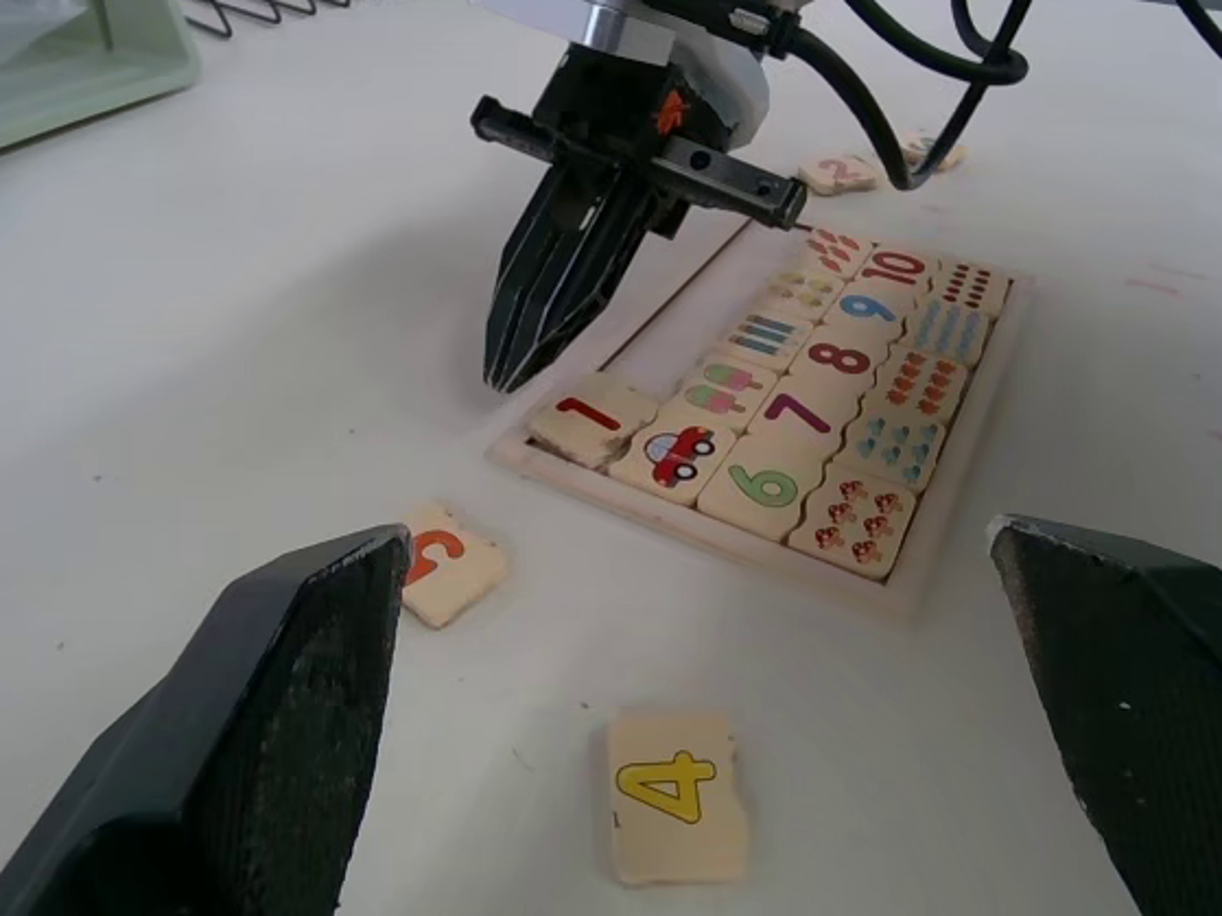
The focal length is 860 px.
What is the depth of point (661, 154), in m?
0.243
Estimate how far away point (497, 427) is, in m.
0.274
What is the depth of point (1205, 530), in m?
0.248
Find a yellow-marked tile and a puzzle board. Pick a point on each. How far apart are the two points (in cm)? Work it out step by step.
Yellow-marked tile: at (766, 477), depth ≈ 25.4 cm
Puzzle board: at (868, 390), depth ≈ 28.7 cm
Offset in the image plane ≈ 4.9 cm
Depth offset = 28.7 - 25.4 = 3.3 cm
Distance = sqrt(offset in the image plane^2 + depth offset^2) = sqrt(4.9^2 + 3.3^2) = 5.9 cm
